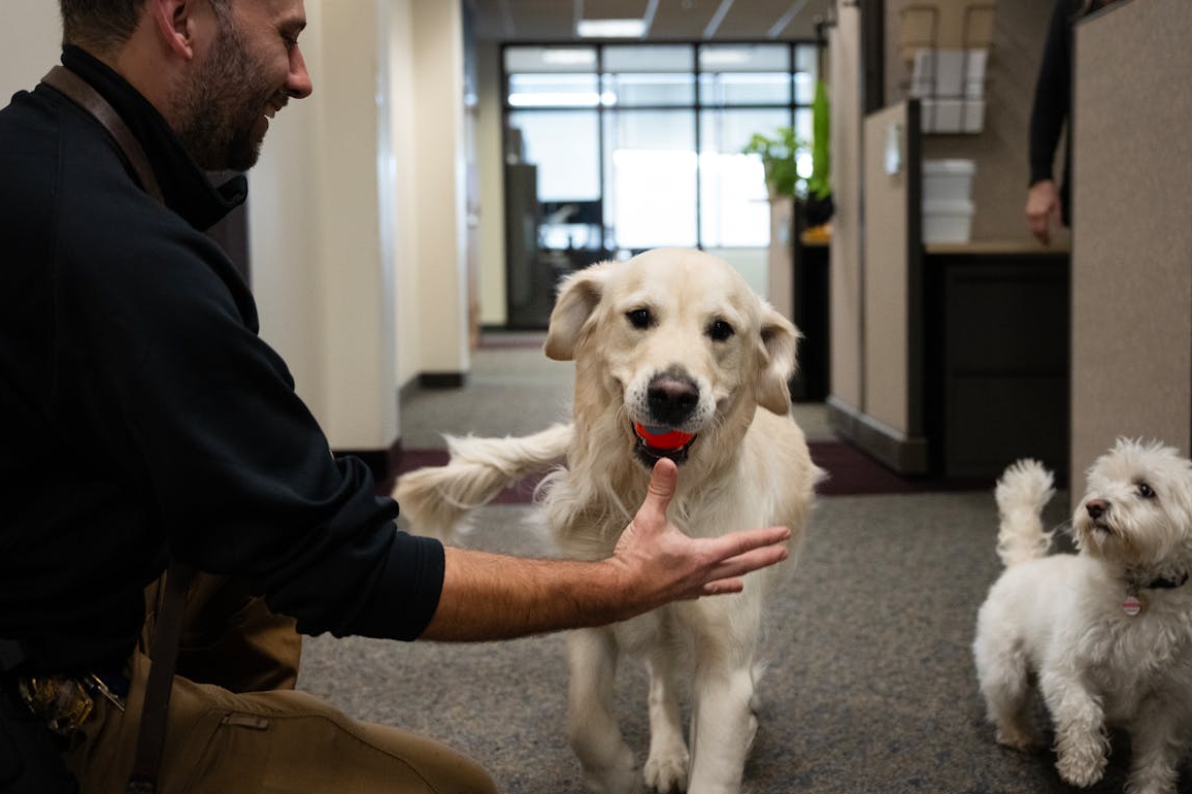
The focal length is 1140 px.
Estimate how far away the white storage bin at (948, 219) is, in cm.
446.9
